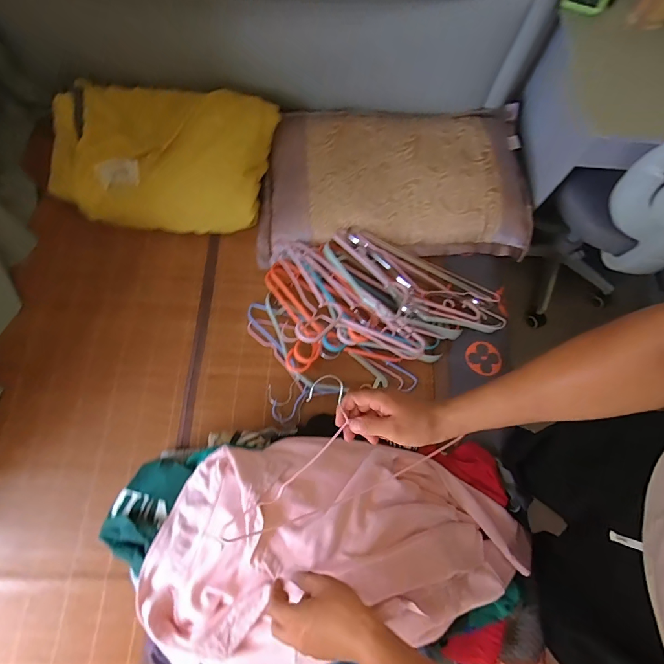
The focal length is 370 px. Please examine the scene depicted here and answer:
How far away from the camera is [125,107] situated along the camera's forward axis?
881 mm

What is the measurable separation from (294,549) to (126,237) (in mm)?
839

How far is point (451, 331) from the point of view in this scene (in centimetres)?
87.3

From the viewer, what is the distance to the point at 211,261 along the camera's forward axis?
94.1 centimetres

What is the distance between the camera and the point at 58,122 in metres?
0.87

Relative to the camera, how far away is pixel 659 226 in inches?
35.21

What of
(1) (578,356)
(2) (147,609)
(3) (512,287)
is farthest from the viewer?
(3) (512,287)

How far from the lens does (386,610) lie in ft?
1.85

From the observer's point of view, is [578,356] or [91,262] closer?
[578,356]

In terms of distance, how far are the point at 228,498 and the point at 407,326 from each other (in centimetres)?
50.4

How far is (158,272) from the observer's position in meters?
0.92

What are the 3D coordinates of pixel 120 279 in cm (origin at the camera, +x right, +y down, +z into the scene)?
(-52.6, -13.0, 91.8)

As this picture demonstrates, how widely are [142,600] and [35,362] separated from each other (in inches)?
23.29

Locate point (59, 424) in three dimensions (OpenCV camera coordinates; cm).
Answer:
(-59.8, 20.3, 81.2)

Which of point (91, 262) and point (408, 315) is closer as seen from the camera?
point (408, 315)

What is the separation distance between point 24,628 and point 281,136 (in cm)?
119.7

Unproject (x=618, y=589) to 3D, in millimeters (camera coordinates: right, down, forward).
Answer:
(506, 455, 653)

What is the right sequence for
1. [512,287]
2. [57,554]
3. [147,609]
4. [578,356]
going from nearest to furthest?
[578,356], [147,609], [57,554], [512,287]

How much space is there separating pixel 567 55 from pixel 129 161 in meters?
1.11

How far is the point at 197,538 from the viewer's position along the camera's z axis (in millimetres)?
594

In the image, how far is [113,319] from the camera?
0.89m

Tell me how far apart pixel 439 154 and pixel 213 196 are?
0.58 metres

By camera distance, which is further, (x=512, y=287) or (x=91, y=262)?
(x=512, y=287)
